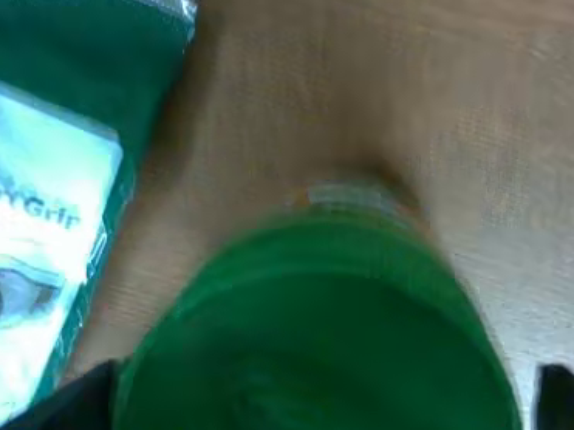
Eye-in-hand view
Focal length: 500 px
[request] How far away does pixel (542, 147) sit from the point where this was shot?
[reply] approx. 5.7 in
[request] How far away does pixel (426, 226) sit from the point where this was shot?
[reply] approx. 6.0 in
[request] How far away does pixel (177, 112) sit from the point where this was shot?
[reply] approx. 6.2 in
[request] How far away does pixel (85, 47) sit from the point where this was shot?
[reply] approx. 5.8 in
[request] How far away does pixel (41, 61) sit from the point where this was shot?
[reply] approx. 5.8 in
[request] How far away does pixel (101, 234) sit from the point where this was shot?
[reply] approx. 6.2 in
